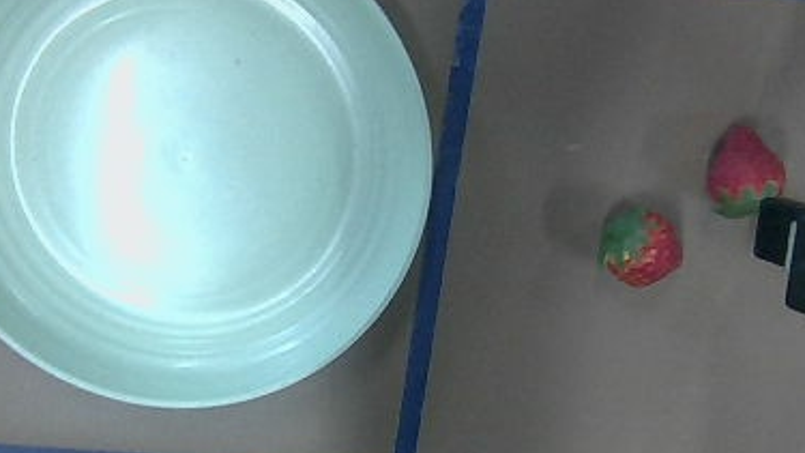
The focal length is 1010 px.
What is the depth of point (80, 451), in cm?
45.3
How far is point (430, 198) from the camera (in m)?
0.420
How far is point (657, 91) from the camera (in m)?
0.410
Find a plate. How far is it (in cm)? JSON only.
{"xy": [172, 153], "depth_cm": 40.1}
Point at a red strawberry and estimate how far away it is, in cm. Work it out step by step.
Pixel: (743, 168)
Edges: (712, 199), (768, 149)
Size in pixels = √((768 − 712)² + (199 − 149)²) = 75 px
True size ≈ 2.9 cm
Depth = focal length × true size ÷ size in pixels = 1010 × 2.9 ÷ 75 = 39.1 cm
